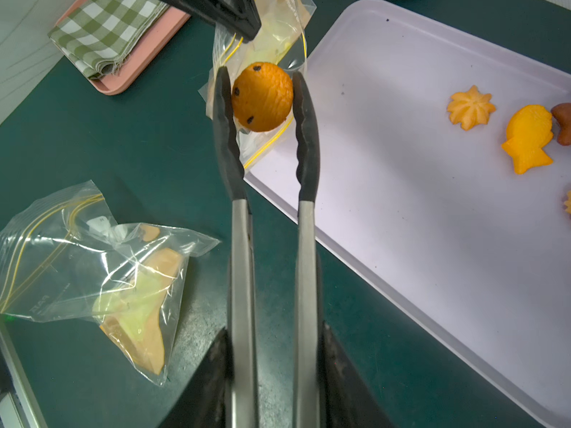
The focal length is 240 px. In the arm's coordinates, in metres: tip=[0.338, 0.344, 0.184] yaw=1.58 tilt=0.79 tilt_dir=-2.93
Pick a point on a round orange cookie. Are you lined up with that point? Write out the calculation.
Round orange cookie: pixel (262, 96)
Spot straight below the gripper: (274, 344)
Gap right in the image ≈ -0.004 m
Gap up in the image ≈ 0.104 m
Image right, in the arm's axes = (cos(yaw), sin(yaw)) = (cos(1.58), sin(1.58)) = (-0.009, 1.000)
Image up, in the arm's axes = (-sin(yaw), cos(yaw)) = (-1.000, -0.009)
Move = gap right · image right + gap up · image up = -0.004 · (-0.009, 1.000) + 0.104 · (-1.000, -0.009) = (-0.104, -0.005) m
New position = tip + move = (0.338, 0.344) + (-0.104, -0.005) = (0.234, 0.339) m
Distance to move = √((-0.104)² + (-0.005)²) = 0.104 m
Lined up (within 0.02 m)? 0.104 ≥ 0.02, so no
